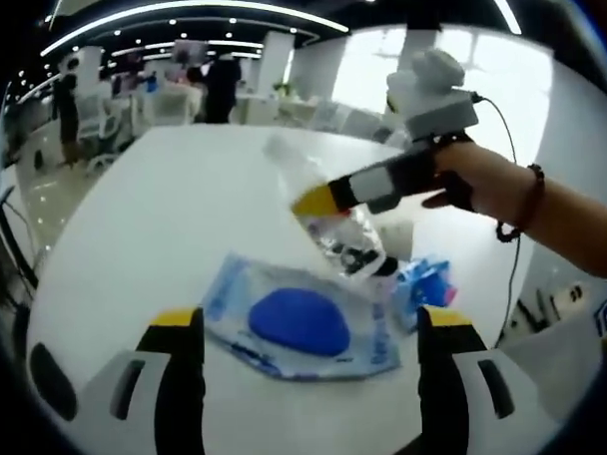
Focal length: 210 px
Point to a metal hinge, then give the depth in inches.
There isn't a metal hinge in this view.

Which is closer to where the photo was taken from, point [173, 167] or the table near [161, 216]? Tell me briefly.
The table near [161, 216].

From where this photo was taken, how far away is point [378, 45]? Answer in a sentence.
The depth is 98.7 inches.

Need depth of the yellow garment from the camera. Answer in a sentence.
I don't see any yellow garment in this image.

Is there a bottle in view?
yes

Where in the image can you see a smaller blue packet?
[425, 282]

